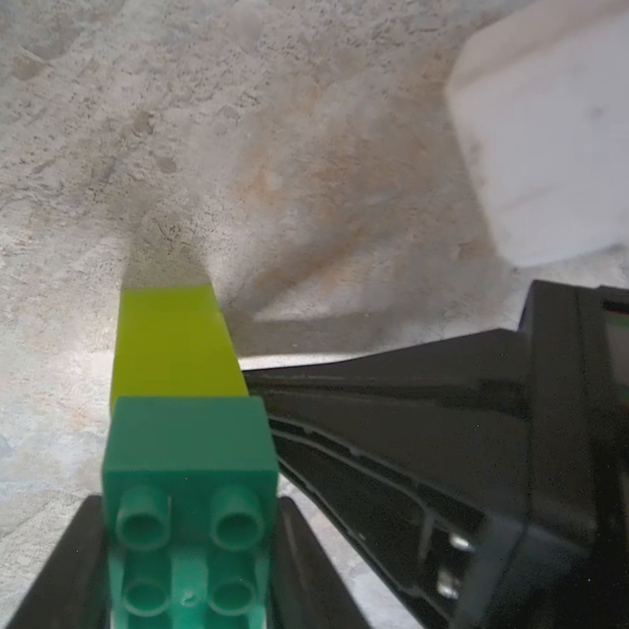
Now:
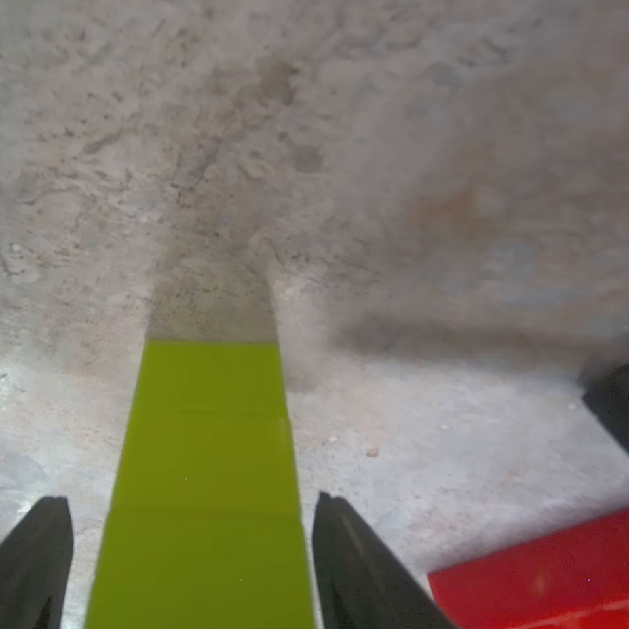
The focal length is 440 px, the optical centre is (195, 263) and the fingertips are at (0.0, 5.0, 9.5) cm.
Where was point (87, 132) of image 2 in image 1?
[34, 160]
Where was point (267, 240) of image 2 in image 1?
[153, 219]
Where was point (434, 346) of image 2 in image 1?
[271, 281]
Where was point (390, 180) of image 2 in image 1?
[216, 173]
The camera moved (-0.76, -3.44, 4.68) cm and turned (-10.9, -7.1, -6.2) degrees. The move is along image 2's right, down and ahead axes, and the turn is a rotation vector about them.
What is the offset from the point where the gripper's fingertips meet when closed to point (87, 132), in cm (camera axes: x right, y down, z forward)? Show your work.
In image 1: (34, 160)
Lens distortion: small
With the camera's turn undone = (34, 160) rotated by (10.9, 7.1, 6.2) degrees = (102, 57)
Disparity in y = 57 - 132 = -75 px
Pixels from centre = 57 - 263 = -206 px
Depth = (focal length * move down - pixels from centre * move ahead) / disparity = (440 * (-3.44) - (-206) * 4.68) / (-75) = (-1513.6 - (-964.08)) / (-75) = -549.52 / (-75) = 7.3 cm
Right of the camera ~ -1.8 cm
Down from the camera ~ -2.0 cm
From the fingertips = (right, down, depth) - fingertips = (-1.8, -2.0, 7.3) - (0.0, 5.0, 9.5) = (-1.8, -7.0, -2.2) cm
If I closed now, would that point be between the fingertips? no
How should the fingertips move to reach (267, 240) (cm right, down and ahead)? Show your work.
In image 1: (153, 219)
Lens distortion: small
With the camera's turn undone = (153, 219) rotated by (10.9, 7.1, 6.2) degrees = (217, 131)
Disparity in y = 131 - 240 = -109 px
Pixels from centre = 131 - 263 = -132 px
Depth = (focal length * move down - pixels from centre * move ahead) / disparity = (440 * (-3.44) - (-132) * 4.68) / (-109) = (-1513.6 - (-617.76)) / (-109) = -895.84 / (-109) = 8.2 cm
Right of the camera = (x - centre x) * depth / focal length = (267 - 195) * 8.2 / 440 = 1.3 cm
Down from the camera = (y - centre y) * depth / focal length = (240 - 263) * 8.2 / 440 = -0.4 cm
From the fingertips = (right, down, depth) - fingertips = (1.3, -0.4, 8.2) - (0.0, 5.0, 9.5) = (1.3, -5.4, -1.3) cm
If I closed now, would that point be between the fingertips? no
